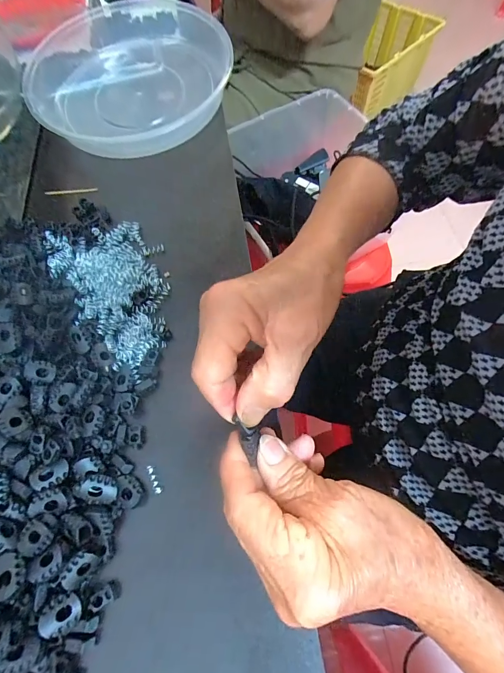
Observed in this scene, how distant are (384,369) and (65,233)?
1.075 ft

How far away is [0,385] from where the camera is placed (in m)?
0.225

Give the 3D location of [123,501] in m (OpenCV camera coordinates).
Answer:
(-0.084, 0.107, 0.213)

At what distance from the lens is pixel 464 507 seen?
0.810 ft

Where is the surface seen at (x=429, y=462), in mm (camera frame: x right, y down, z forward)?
(139, 99, 260)

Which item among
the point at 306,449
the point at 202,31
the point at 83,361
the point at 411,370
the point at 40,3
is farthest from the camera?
the point at 40,3

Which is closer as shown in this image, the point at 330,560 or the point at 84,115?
the point at 330,560

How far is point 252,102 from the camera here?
2.324 ft

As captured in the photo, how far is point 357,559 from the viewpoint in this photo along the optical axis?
13.9 cm

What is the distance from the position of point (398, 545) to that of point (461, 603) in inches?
1.67

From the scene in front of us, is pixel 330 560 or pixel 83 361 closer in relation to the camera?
pixel 330 560

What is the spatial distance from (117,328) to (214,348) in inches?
5.12

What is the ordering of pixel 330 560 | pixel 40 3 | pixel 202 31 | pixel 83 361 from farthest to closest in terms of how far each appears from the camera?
pixel 40 3, pixel 202 31, pixel 83 361, pixel 330 560

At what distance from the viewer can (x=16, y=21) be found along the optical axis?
0.817m

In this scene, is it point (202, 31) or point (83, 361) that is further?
point (202, 31)

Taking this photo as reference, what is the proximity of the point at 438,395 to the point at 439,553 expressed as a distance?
0.122m

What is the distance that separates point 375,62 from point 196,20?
1.746 m

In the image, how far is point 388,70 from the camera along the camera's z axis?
1295 mm

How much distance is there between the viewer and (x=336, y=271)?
7.15 inches

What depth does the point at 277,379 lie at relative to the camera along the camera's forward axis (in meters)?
0.162

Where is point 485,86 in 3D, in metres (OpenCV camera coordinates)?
(0.147, -0.157, 0.204)

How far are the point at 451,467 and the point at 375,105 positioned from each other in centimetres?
166.0

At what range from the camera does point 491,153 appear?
22.0 centimetres
